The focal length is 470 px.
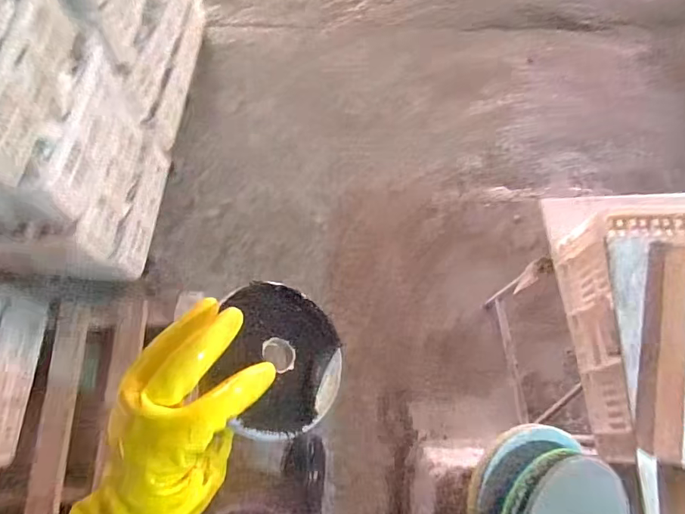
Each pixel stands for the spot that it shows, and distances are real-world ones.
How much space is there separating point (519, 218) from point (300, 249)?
0.616 m

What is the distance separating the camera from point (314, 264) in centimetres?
127.5

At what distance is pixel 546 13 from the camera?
1.521 m

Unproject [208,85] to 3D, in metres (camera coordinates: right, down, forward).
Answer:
(-0.387, -0.493, 1.357)

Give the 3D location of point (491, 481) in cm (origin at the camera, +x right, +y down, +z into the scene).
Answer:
(11.6, 17.6, 36.9)

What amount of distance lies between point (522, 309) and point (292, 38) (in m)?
1.036

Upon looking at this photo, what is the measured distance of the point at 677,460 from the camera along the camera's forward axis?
1.638ft

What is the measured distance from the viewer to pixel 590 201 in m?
0.880

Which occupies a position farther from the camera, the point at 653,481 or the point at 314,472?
the point at 314,472

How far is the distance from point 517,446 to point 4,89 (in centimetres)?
82.1

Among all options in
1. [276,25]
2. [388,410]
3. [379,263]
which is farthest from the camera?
[276,25]

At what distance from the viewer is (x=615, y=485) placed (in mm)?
372

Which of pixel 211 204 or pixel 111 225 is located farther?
pixel 211 204

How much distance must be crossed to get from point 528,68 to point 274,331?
1372 millimetres

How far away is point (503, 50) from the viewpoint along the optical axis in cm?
146.5

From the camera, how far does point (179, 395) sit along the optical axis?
30.2 cm

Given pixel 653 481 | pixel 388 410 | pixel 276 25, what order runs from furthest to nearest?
1. pixel 276 25
2. pixel 388 410
3. pixel 653 481

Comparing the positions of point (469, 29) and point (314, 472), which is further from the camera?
point (469, 29)

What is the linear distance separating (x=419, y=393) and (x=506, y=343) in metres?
0.247

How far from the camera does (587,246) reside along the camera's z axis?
77.1cm

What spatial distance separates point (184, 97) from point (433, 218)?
759 mm

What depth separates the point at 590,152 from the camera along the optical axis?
1.407 metres

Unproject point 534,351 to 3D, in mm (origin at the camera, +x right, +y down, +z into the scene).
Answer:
(492, 240, 1203)
